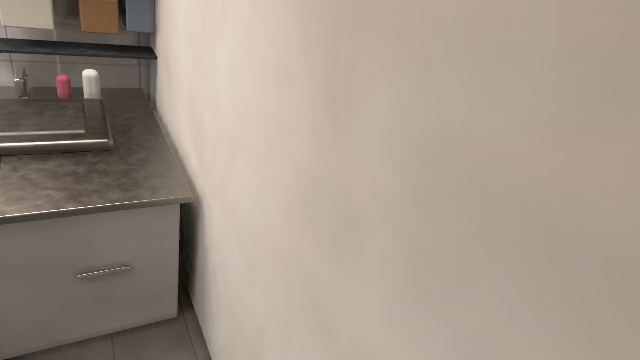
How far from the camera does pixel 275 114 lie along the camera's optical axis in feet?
3.466

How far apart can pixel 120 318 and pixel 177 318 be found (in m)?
0.270

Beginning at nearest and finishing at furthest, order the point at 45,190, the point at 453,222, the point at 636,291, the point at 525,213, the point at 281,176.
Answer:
the point at 636,291 < the point at 525,213 < the point at 453,222 < the point at 281,176 < the point at 45,190

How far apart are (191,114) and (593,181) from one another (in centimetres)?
166.6

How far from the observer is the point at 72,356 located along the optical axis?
1.821 meters

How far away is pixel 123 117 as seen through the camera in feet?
7.337

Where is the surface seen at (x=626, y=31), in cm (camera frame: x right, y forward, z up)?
(27.7, 37.7, 13.4)

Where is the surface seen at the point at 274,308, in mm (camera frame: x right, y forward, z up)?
(-130, 1188, -366)

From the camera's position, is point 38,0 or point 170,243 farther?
point 38,0

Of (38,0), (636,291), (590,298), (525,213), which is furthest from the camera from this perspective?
(38,0)

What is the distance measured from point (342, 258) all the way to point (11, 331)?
5.333 feet

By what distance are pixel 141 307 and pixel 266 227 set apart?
1.131 meters

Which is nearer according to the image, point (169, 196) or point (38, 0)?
point (169, 196)

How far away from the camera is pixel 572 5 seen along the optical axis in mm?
414

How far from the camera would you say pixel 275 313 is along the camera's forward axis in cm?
118.5

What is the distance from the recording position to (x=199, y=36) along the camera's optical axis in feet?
5.242

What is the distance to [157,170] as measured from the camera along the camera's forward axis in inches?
72.36

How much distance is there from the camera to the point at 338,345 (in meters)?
0.888

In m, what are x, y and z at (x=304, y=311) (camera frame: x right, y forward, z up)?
(-0.038, 1.018, -0.321)

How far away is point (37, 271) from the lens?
162.0 centimetres

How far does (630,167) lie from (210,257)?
1.615 meters

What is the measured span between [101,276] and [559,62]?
73.04 inches
